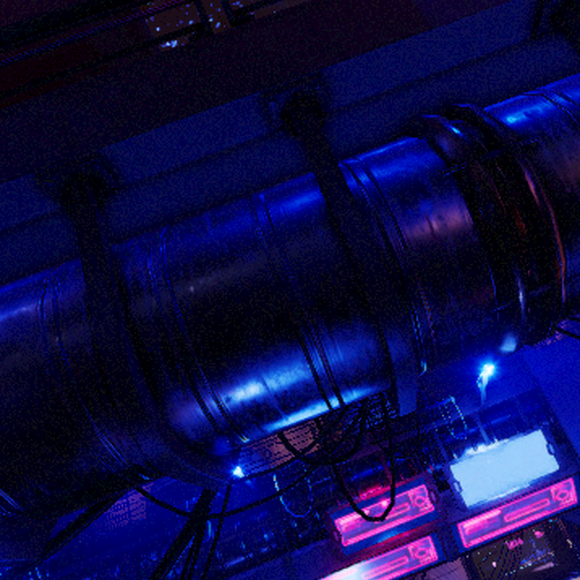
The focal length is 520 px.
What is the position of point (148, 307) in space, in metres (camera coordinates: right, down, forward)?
(-0.83, 0.11, 3.23)

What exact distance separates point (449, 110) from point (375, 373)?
202 centimetres

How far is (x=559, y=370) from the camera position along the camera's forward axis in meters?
16.9

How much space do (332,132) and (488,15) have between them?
1.30m

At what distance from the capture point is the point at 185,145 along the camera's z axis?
3.61 m

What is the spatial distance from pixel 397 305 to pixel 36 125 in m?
2.66

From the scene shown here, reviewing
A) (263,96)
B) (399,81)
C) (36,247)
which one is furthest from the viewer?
(36,247)

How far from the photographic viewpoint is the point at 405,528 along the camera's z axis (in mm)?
15791

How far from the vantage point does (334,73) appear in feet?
11.3

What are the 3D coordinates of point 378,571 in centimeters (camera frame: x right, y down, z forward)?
(292, 908, 1619)

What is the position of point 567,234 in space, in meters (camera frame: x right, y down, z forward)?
(1.75, -0.35, 3.11)

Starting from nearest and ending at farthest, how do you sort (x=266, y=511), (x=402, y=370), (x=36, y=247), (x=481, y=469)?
(x=402, y=370) < (x=36, y=247) < (x=481, y=469) < (x=266, y=511)

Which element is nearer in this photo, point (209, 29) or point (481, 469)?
point (209, 29)

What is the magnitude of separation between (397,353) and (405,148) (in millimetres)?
1446

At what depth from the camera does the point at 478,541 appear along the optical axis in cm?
1622

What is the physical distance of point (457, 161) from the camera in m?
3.20

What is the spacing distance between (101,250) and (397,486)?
1516 cm

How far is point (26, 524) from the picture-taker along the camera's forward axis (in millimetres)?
3631

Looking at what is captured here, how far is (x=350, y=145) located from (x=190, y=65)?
1.32 meters

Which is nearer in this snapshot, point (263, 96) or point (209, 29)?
point (263, 96)

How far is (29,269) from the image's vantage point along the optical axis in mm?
4320

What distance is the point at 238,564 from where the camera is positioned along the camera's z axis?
17171 millimetres

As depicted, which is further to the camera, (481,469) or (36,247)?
(481,469)
